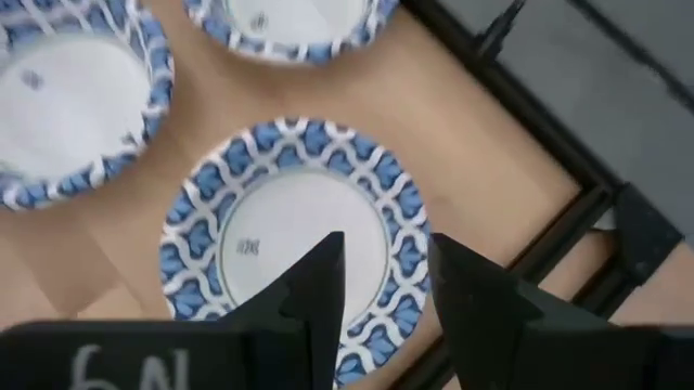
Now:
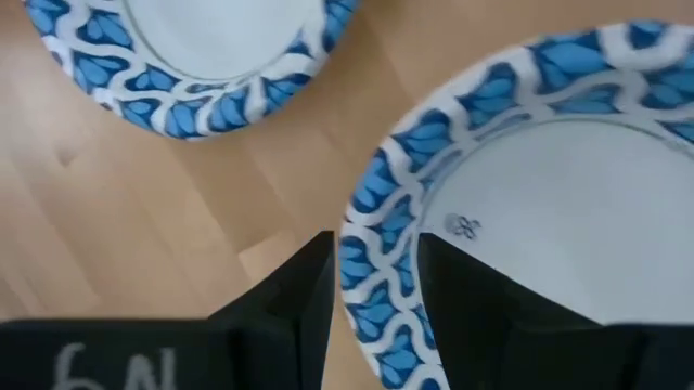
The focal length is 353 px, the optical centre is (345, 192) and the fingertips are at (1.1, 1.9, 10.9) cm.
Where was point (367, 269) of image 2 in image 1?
[179, 265]
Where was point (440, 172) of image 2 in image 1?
[226, 210]
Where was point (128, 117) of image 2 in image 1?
out of view
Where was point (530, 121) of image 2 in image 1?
[268, 174]
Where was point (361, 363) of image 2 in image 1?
out of view
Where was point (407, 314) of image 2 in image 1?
[217, 307]
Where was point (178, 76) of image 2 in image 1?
[22, 174]
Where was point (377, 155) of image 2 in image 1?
[180, 190]
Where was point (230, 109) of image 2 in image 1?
[78, 178]
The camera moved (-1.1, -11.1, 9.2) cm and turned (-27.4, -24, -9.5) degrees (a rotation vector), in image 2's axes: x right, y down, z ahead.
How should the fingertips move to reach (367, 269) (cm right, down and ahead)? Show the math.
Match in image 1: (179, 265)
Lens distortion: small
With the camera's turn undone = (179, 265) rotated by (27.4, 24, 9.5) degrees = (342, 77)
Parallax in y = 77 - 269 = -192 px
Pixels from centre = 77 - 192 = -115 px
Depth = (focal length * move down - pixels from centre * move ahead) / parallax = (353 * (-11.1) - (-115) * 9.2) / (-192) = (-3918.3 - (-1058)) / (-192) = -2860.3 / (-192) = 14.9 cm
Right of the camera = (x - centre x) * depth / focal length = (367 - 345) * 14.9 / 353 = 0.9 cm
Down from the camera = (y - centre y) * depth / focal length = (269 - 192) * 14.9 / 353 = 3.3 cm
From the fingertips = (right, down, depth) - fingertips = (0.9, 3.3, 14.9) - (1.1, 1.9, 10.9) = (-0.2, 1.4, 4.0) cm
Between the fingers? no
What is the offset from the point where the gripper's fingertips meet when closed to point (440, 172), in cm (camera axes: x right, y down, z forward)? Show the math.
Match in image 1: (226, 210)
Lens distortion: small
With the camera's turn undone = (226, 210) rotated by (27.4, 24, 9.5) degrees = (390, 24)
Parallax in y = 24 - 172 = -148 px
Pixels from centre = 24 - 192 = -168 px
Depth = (focal length * move down - pixels from centre * move ahead) / parallax = (353 * (-11.1) - (-168) * 9.2) / (-148) = (-3918.3 - (-1545.6)) / (-148) = -2372.7 / (-148) = 16.0 cm
Right of the camera = (x - centre x) * depth / focal length = (440 - 345) * 16.0 / 353 = 4.3 cm
Down from the camera = (y - centre y) * depth / focal length = (172 - 192) * 16.0 / 353 = -0.9 cm
From the fingertips = (right, down, depth) - fingertips = (4.3, -0.9, 16.0) - (1.1, 1.9, 10.9) = (3.2, -2.8, 5.1) cm
Between the fingers? no
